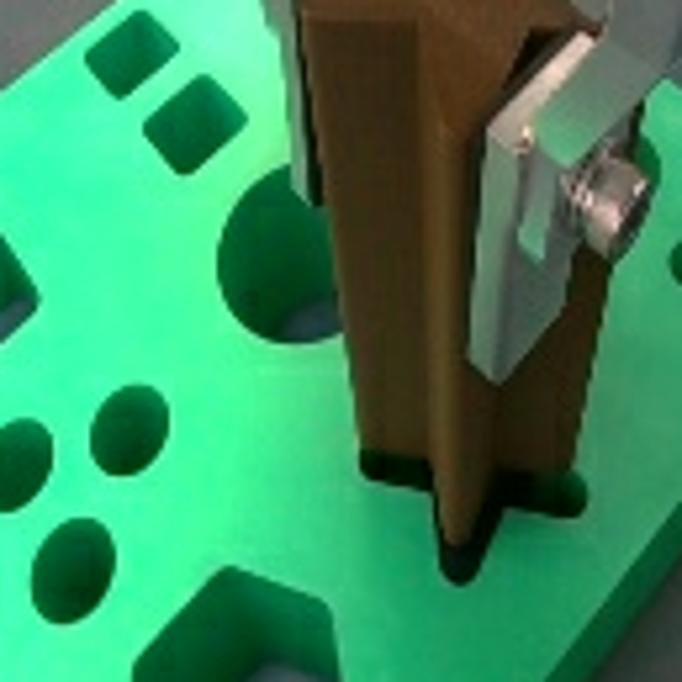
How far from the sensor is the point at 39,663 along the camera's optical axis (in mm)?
194

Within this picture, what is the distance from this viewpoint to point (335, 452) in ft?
0.690

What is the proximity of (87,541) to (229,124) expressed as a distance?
0.393 feet

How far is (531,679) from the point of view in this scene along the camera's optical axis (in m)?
0.178

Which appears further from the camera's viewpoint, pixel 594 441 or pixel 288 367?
pixel 288 367

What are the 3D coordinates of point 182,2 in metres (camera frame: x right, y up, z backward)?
(-0.056, 0.089, -0.300)

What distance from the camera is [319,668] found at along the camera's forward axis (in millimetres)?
225

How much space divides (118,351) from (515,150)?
0.501ft

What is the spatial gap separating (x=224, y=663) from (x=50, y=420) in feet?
0.225

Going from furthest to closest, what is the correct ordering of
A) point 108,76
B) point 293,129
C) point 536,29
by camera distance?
point 108,76, point 293,129, point 536,29

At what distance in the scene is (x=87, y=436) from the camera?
222 mm

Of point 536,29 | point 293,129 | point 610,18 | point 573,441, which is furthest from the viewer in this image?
point 573,441

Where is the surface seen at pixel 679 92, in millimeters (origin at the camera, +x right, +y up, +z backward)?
(103, 57, -251)

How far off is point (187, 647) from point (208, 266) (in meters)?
0.083

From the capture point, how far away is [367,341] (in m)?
0.168

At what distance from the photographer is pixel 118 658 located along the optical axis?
0.192 metres

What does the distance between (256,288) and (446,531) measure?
0.112 m

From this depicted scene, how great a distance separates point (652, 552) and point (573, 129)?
11.9 centimetres

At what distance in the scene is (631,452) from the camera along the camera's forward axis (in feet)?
0.656

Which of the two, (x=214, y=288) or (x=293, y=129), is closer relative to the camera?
(x=293, y=129)

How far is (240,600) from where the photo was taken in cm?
21.1

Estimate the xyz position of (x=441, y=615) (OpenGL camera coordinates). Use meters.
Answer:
(0.023, -0.048, -0.187)
